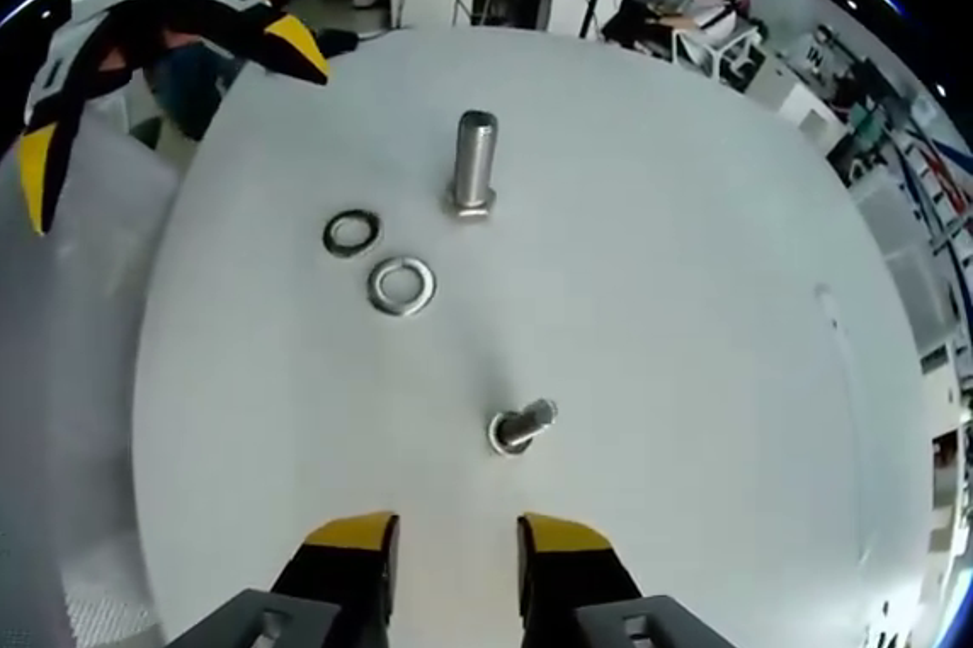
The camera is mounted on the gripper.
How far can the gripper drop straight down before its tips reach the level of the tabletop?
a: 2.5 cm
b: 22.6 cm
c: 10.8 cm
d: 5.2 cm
a
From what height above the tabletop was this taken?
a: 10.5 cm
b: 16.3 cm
b
